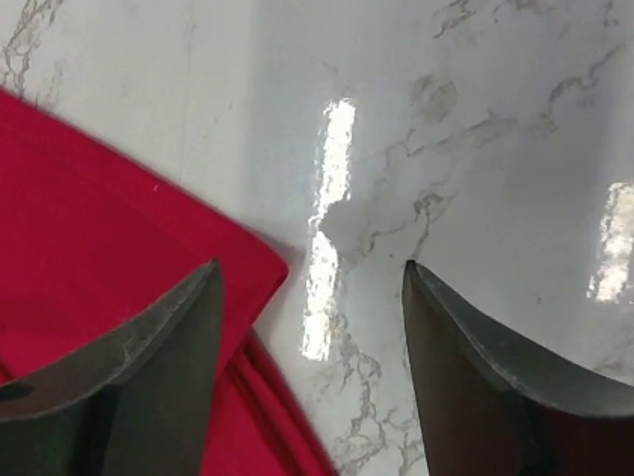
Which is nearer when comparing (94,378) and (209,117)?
(94,378)

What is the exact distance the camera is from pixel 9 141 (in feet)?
0.72

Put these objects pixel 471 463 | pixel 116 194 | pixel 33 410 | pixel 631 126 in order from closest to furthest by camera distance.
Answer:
pixel 33 410
pixel 471 463
pixel 631 126
pixel 116 194

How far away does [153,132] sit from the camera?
0.20 m

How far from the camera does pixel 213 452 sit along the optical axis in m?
0.21

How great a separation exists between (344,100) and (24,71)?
12.5cm

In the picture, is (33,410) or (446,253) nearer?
(33,410)

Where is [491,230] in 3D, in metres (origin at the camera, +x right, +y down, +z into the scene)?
(0.049, -0.002, 0.166)

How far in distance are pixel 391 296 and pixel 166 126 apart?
93 mm

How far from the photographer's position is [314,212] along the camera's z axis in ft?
0.60

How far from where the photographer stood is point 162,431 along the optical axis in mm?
96

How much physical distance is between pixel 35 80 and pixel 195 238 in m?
0.09

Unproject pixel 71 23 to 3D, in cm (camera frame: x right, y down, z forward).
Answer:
(-8.6, -7.5, 20.2)

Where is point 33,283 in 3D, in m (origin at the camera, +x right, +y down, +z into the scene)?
(-0.107, 0.017, 0.225)

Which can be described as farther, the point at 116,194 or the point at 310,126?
the point at 116,194

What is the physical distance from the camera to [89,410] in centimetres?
6.8

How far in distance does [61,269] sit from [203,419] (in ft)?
0.39

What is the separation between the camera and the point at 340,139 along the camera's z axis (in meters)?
0.18

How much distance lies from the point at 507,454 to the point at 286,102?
13.1 cm

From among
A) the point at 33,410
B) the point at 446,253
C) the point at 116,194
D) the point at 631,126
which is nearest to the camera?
the point at 33,410

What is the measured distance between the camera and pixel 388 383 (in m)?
0.19

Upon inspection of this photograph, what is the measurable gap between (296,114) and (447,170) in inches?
1.92

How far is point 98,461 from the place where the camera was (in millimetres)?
69
